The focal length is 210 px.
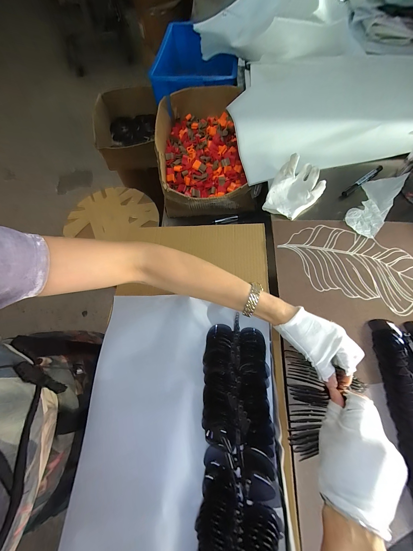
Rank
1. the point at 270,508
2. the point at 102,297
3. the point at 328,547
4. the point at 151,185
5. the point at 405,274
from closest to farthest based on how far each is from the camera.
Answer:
the point at 328,547 < the point at 270,508 < the point at 405,274 < the point at 151,185 < the point at 102,297

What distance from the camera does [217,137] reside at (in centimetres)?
67.1

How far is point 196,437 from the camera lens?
1.081 ft

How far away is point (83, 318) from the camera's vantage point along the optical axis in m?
1.309

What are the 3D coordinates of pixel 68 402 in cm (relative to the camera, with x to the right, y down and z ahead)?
(-23.0, 21.3, 34.6)

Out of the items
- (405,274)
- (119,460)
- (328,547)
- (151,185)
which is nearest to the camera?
(328,547)

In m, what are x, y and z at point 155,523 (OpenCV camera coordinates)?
(-0.069, 0.337, 0.281)

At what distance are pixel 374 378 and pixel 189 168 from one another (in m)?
0.669

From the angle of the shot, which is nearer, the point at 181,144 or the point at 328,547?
the point at 328,547

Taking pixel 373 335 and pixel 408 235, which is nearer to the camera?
pixel 373 335

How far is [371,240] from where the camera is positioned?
44.1 centimetres

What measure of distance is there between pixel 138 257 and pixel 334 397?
31.0 centimetres

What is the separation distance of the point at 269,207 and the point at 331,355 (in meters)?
0.332

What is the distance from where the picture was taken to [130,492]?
29.6cm

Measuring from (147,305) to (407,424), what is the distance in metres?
0.465

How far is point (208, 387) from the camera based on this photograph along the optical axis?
0.352 meters

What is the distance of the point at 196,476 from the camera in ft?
1.020

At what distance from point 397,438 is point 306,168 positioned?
55.1cm

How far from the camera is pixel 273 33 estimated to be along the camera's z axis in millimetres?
616

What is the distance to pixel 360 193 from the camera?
49.0 cm

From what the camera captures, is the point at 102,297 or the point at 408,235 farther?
the point at 102,297

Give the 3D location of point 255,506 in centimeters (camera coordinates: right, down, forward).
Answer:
(6.6, 31.4, 28.1)

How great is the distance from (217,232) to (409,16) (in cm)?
105.3
